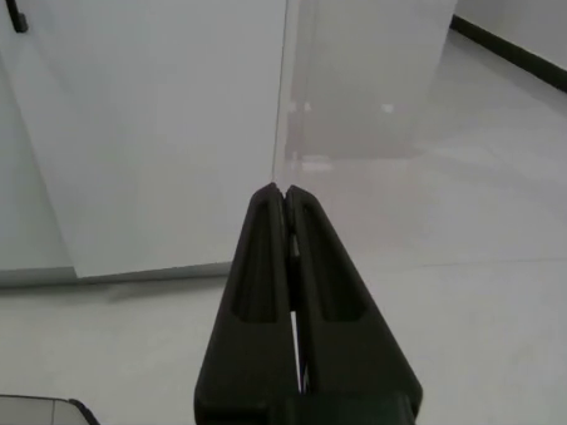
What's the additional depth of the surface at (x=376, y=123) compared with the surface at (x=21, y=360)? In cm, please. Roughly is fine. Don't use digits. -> sixty-two centimetres
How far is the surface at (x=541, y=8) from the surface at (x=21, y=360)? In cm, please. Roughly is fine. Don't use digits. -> two hundred thirty-one centimetres
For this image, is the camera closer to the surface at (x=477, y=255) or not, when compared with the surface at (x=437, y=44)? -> yep
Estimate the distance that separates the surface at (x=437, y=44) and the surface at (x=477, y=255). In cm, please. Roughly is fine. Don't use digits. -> sixty-two centimetres
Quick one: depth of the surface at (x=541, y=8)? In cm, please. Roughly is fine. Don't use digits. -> one hundred eighty-eight centimetres
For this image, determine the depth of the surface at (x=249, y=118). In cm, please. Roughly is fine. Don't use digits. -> sixty-four centimetres
